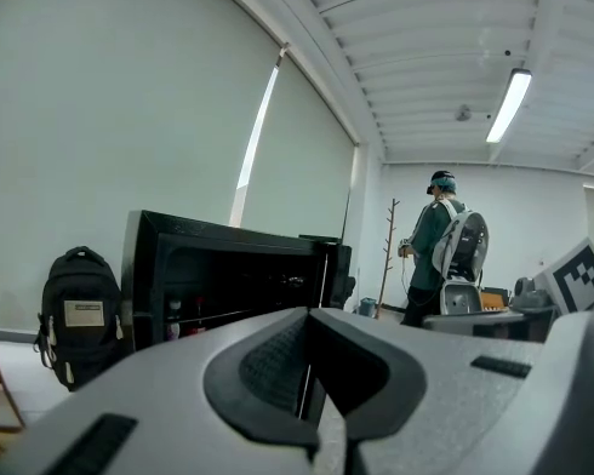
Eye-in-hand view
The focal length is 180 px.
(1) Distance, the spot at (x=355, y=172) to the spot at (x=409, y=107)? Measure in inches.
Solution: Around 46.3 in.
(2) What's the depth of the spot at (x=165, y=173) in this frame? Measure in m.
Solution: Depth: 0.711 m.
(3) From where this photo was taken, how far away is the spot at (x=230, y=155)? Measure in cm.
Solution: It's roughly 96.6 cm from the lens.
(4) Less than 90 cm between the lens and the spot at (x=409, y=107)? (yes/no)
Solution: no
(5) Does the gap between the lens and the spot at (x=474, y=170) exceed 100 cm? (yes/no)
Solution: yes
